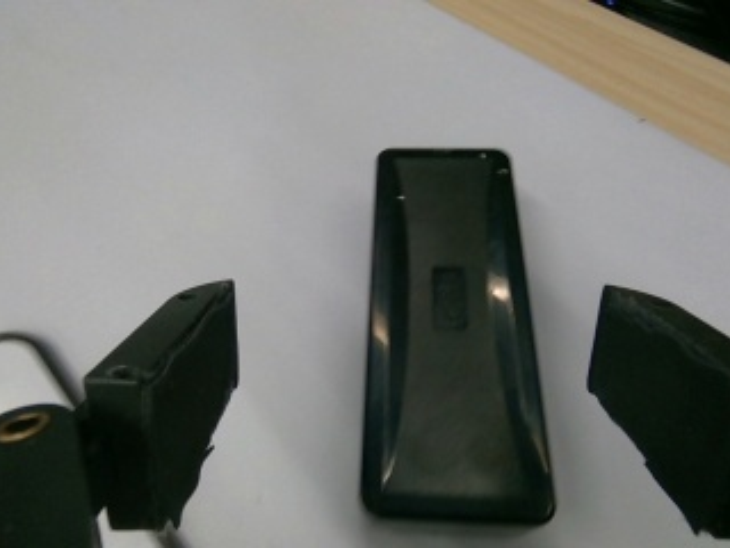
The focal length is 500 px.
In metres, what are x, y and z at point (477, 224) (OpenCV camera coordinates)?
(0.038, -0.016, 0.165)

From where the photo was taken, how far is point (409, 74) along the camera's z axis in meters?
0.246

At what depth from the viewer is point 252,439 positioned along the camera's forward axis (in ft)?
0.522

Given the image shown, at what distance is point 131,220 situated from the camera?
0.207 m

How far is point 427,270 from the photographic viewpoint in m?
0.158

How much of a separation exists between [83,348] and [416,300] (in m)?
0.121

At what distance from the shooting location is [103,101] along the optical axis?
245 millimetres

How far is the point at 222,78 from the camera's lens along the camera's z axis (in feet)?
0.820

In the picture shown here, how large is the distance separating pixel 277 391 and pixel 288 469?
25 millimetres

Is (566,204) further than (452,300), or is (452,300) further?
(566,204)

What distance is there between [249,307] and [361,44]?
0.157 m

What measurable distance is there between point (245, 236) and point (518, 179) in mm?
117

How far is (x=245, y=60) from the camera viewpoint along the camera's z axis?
25.7 cm

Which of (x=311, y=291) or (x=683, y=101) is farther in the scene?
(x=683, y=101)

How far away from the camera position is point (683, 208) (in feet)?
0.659

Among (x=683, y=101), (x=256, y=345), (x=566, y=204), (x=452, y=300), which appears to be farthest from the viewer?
(x=683, y=101)

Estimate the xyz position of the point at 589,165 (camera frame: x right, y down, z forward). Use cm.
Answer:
(9.7, -4.7, 21.3)
